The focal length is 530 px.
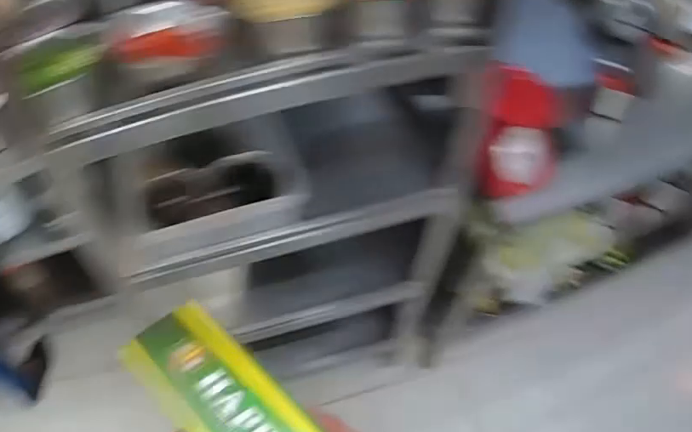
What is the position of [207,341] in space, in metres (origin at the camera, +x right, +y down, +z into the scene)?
(-0.143, 0.132, 0.522)

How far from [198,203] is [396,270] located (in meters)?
0.542

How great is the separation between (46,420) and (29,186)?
877 mm

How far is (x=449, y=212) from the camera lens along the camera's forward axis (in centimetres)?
94.6

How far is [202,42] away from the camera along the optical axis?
581 mm

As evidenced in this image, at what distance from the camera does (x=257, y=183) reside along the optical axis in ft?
2.673

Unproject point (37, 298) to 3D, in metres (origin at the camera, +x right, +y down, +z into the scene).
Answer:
(-1.059, 0.281, 1.569)

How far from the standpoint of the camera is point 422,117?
1032 mm

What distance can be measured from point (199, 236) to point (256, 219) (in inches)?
3.66

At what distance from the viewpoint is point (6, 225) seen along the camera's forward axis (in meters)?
1.173

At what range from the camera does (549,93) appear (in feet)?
2.974

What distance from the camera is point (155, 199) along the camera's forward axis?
0.780 m

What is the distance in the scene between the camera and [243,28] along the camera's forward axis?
23.24 inches

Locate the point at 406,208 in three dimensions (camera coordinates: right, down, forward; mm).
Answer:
(104, -13, 903)

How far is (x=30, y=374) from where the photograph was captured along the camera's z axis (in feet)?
4.943
